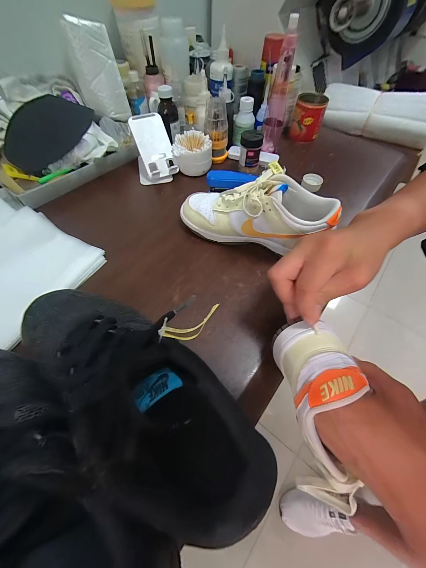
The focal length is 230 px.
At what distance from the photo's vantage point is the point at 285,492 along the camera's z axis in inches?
30.47

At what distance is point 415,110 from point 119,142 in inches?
29.17

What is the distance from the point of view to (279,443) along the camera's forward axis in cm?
87.5

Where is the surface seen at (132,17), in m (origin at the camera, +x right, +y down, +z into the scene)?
(-0.184, -0.608, 0.516)

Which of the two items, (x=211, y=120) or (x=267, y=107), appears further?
(x=267, y=107)

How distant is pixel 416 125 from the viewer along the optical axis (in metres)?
0.58

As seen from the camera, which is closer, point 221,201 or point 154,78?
point 221,201

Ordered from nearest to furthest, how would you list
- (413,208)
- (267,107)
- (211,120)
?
(413,208) → (211,120) → (267,107)

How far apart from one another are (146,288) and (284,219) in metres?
0.22

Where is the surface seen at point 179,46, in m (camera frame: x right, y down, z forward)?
(-0.080, -0.569, 0.540)

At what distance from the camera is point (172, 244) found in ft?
1.27

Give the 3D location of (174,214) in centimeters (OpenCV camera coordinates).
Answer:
(-7.2, -13.2, 42.7)

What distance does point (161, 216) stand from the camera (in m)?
0.42

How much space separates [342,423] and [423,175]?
0.949 feet

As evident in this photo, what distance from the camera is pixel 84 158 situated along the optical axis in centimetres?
46.1

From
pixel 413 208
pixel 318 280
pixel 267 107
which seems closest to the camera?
pixel 318 280

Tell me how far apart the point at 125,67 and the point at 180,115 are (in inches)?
7.04

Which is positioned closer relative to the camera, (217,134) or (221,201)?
(221,201)

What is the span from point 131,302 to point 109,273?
74 mm

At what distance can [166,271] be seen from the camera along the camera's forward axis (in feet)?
1.15

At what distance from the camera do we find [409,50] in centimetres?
131.8

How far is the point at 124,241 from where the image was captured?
0.40 meters

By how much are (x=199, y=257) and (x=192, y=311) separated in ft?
0.31
